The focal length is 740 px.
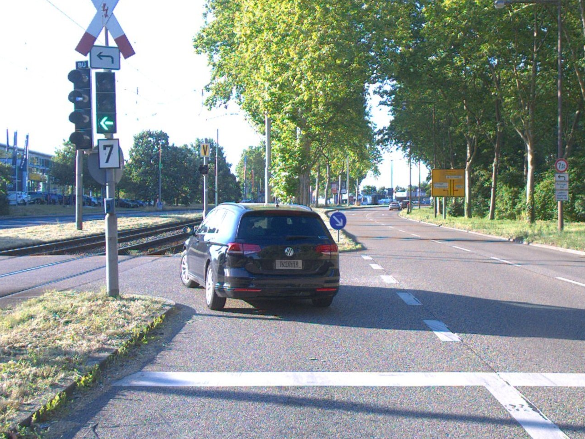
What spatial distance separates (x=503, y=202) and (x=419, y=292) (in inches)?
2343

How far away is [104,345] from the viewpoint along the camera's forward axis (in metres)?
7.32

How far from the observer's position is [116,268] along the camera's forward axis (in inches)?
661

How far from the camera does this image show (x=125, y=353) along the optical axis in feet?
23.5

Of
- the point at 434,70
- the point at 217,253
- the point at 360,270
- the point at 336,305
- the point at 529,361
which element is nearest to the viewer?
the point at 529,361

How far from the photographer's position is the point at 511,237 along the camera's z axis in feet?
111

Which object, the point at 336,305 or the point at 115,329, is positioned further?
the point at 336,305

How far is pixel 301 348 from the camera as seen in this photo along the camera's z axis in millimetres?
7777

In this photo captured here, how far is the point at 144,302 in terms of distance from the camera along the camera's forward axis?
9.99 m

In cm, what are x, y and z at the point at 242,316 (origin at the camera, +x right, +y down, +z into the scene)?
(-65, 121, 973)

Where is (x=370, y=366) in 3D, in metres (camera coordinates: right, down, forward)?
(0.73, 1.31, 6.93)

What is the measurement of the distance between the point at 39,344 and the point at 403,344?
12.2ft

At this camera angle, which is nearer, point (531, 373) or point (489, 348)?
point (531, 373)

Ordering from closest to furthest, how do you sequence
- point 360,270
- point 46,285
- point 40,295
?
point 40,295, point 46,285, point 360,270

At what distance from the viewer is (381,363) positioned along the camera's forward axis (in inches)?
282

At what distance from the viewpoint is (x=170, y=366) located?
7064 millimetres

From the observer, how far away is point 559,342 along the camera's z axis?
26.8 feet

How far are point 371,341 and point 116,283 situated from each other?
686 centimetres

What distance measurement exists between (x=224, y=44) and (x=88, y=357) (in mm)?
51829

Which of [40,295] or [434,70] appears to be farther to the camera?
[434,70]

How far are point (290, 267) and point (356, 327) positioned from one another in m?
1.14

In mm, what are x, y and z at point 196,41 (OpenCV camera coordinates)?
(-7304, -12887, 55939)

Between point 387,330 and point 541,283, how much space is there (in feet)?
22.8
